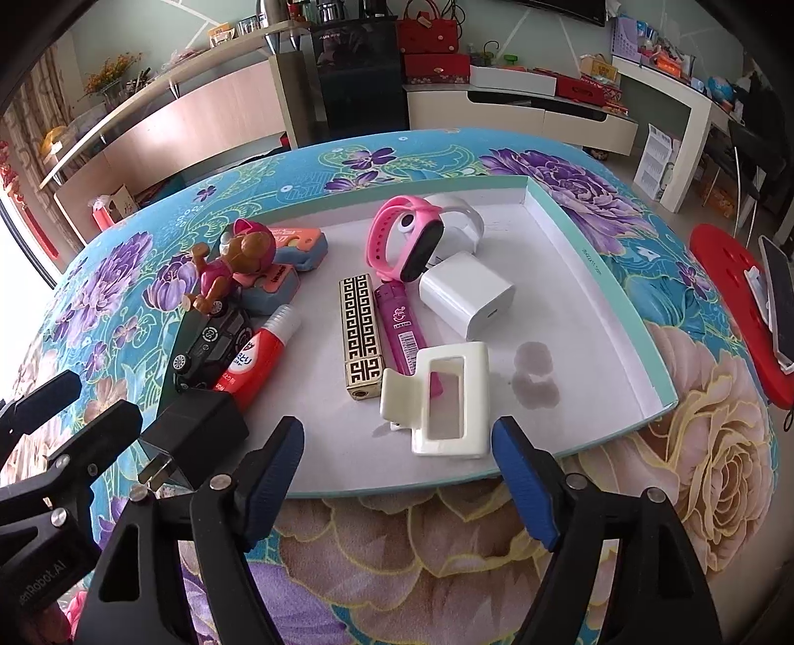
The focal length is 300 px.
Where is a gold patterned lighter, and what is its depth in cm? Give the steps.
Position in the image: (361, 338)
Edges: (343, 338), (379, 335)
Apparent span = sqrt((379 - 343)**2 + (338 - 335)**2) = 36 px
Real span ~ 2.0 cm
Distance = focal length * real span / apparent span = 300 * 2.0 / 36 = 16.7 cm
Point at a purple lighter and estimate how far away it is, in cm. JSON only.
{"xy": [405, 330], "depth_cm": 17.3}
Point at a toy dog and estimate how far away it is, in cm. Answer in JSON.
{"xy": [238, 268], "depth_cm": 18.0}
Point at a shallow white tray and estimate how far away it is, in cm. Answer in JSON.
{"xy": [596, 318], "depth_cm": 17.6}
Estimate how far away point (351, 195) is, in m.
0.24
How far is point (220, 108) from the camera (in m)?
0.93
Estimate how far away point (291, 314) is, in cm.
18.5
